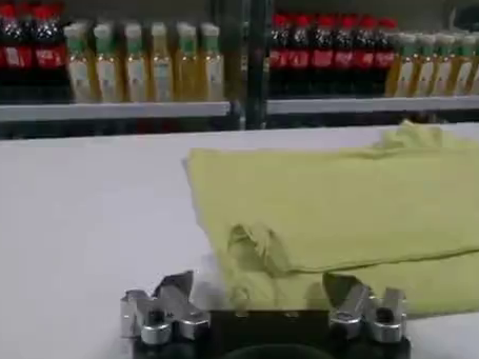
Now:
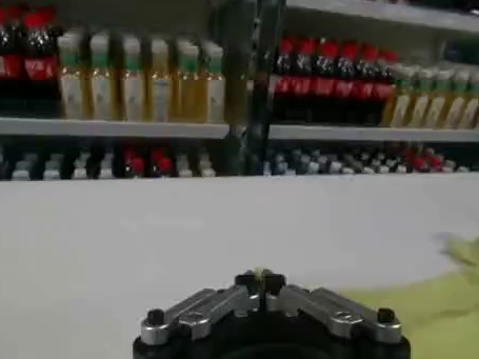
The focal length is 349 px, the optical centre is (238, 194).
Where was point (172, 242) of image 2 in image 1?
[142, 176]
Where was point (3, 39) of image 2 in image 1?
[16, 32]
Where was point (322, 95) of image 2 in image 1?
[321, 67]
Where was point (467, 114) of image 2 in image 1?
[478, 79]
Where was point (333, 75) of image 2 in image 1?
[331, 46]
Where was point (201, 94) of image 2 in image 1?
[201, 73]
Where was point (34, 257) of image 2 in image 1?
[21, 187]
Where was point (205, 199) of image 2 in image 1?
[182, 148]
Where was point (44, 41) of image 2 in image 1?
[52, 32]
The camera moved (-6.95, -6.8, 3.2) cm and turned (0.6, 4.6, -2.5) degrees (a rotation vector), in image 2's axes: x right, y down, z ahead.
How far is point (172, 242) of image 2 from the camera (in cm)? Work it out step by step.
Match in image 1: (142, 176)
Lens distortion: small
With the camera's turn undone = (142, 176) rotated by (-0.6, -4.6, 2.5) degrees = (112, 174)
Shift in y = 174 − 242 = -68 px
Pixels from centre = 174 − 194 = -20 px
Depth = (focal length × move down − pixels from centre × move ahead) ÷ shift = (349 × (-6.8) − (-20) × 3.2) ÷ (-68) = (-2373.2 − (-64)) ÷ (-68) = -2309.2 ÷ (-68) = 34.0 cm
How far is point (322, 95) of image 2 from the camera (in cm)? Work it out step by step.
Match in image 1: (321, 67)
Lens distortion: small
With the camera's turn undone = (321, 67) rotated by (-0.6, -4.6, 2.5) degrees = (297, 76)
Shift in x = 297 − 322 = -25 px
Pixels from centre = 297 − 238 = 59 px
Depth = (focal length × move right − pixels from centre × move ahead) ÷ shift = (349 × (-6.95) − 59 × 3.2) ÷ (-25) = (-2425.55 − 188.8) ÷ (-25) = -2614.35 ÷ (-25) = 104.6 cm
